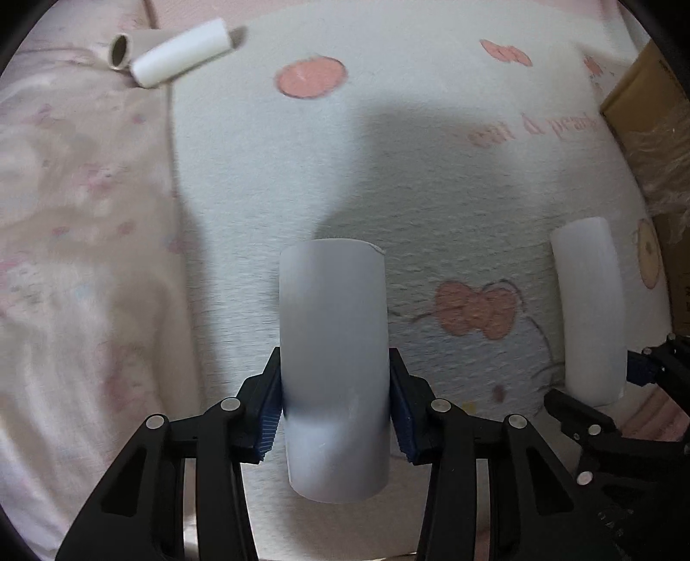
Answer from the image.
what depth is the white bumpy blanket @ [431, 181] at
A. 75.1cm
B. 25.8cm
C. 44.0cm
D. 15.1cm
D
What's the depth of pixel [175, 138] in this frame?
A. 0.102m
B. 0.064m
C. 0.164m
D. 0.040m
C
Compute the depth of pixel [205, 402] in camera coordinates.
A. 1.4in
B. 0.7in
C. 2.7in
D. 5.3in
D
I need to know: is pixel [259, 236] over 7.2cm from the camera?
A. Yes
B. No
A
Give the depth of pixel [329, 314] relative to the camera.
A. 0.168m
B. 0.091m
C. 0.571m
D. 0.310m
B
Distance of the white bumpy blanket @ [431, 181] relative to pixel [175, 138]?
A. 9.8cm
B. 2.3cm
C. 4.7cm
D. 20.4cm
D
